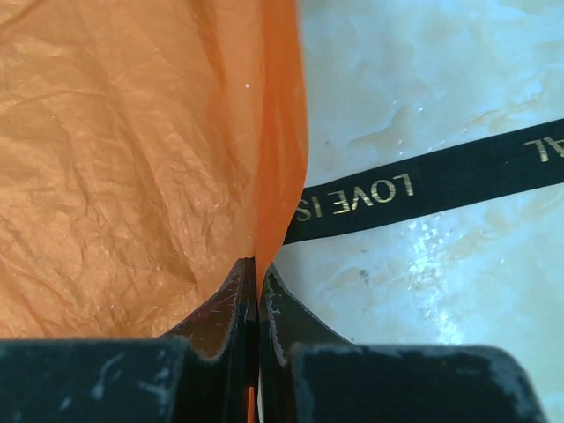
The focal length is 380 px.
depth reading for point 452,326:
159 mm
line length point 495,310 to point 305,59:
131 mm
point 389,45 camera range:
162 mm
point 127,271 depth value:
169 mm
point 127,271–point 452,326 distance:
142 mm
